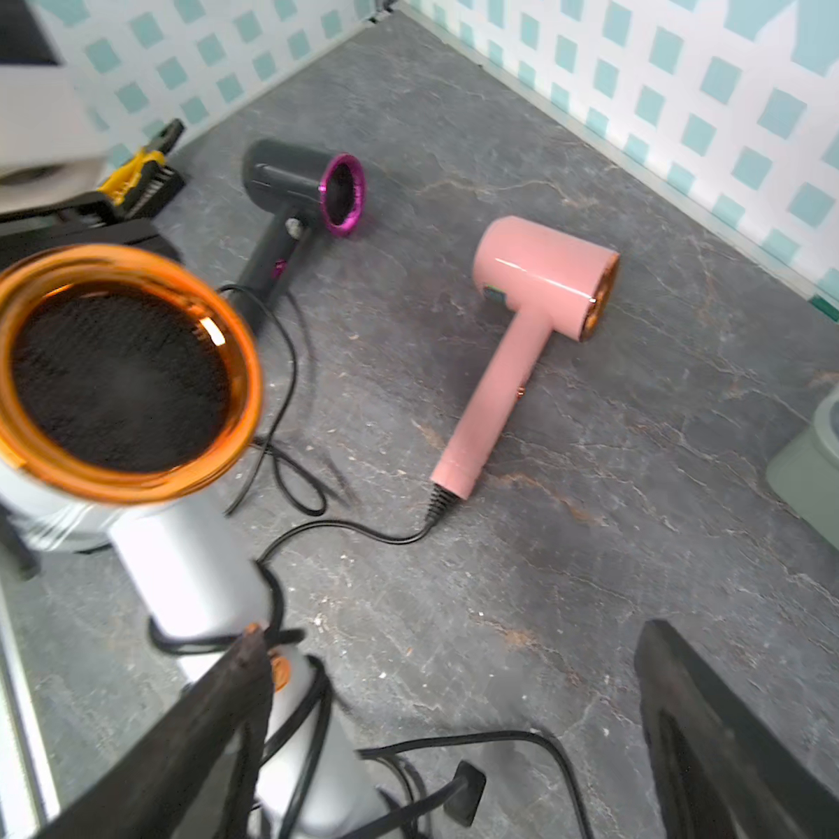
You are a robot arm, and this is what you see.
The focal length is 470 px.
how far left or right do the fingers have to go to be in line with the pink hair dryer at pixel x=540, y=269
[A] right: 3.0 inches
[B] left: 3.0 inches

A

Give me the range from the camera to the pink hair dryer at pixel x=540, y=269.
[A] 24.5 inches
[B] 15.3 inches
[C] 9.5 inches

B

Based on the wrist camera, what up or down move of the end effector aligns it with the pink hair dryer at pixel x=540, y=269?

up: 0.4 inches

